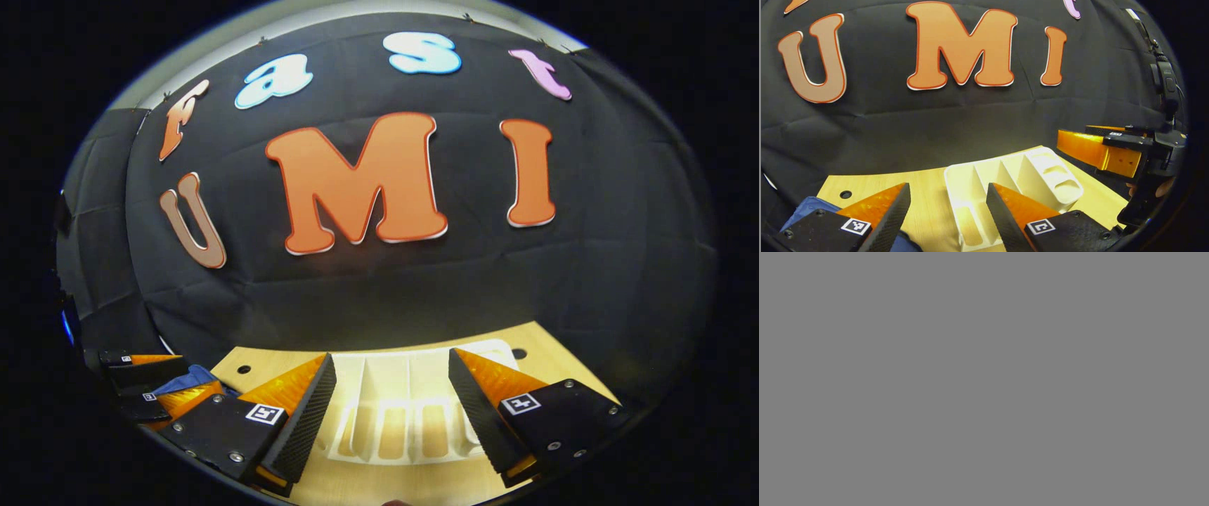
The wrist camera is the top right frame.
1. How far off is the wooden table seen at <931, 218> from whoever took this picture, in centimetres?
About 42.3 centimetres from the camera.
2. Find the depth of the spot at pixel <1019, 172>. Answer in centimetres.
I'd say 54.5 centimetres.
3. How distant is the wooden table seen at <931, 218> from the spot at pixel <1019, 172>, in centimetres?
approx 34.7 centimetres
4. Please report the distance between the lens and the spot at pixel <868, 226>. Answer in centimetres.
5.4 centimetres.
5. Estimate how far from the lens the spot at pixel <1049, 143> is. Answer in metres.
The spot at pixel <1049, 143> sits about 0.873 metres away.
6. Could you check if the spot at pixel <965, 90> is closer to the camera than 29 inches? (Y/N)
Y
